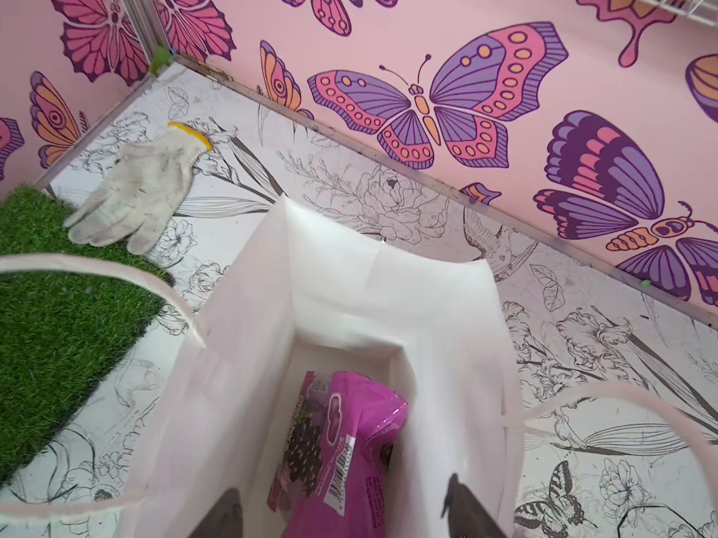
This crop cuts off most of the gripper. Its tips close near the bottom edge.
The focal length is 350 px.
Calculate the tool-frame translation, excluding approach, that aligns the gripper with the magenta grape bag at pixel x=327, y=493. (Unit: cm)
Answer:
You'd move 1.4 cm left and 13.6 cm down.
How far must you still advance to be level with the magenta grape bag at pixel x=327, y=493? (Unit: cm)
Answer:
About 10.8 cm, forward only.
